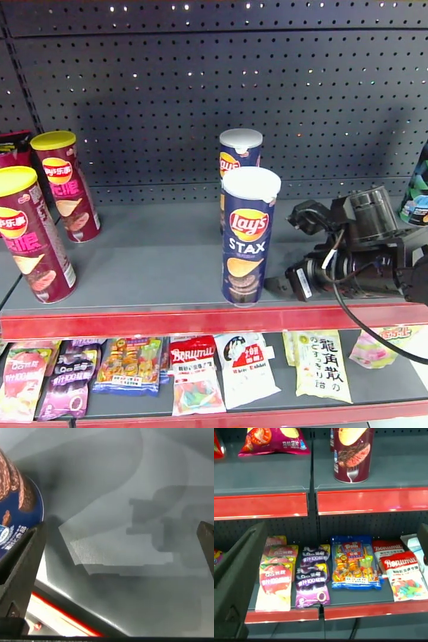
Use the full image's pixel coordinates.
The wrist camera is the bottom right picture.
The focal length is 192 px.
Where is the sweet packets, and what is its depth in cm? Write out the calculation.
Pixel: (356, 562)
Edge pixels: (332, 562), (375, 562)
Apparent size = 375 - 332 = 43 px
True size ≈ 15.5 cm
Distance from the camera = focal length × true size / apparent size = 192 × 15.5 / 43 = 69.2 cm
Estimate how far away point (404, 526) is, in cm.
79.4
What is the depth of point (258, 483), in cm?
34.0
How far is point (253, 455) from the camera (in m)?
0.465
